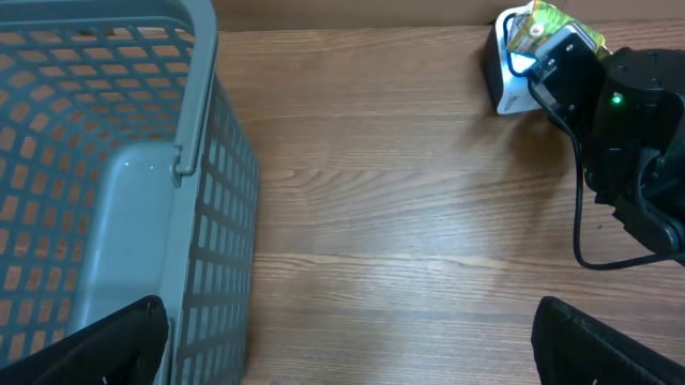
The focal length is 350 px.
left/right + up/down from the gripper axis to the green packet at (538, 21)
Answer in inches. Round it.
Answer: 9 inches to the right and 3 inches up
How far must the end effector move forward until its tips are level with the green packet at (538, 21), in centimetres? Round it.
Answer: Approx. 37 centimetres
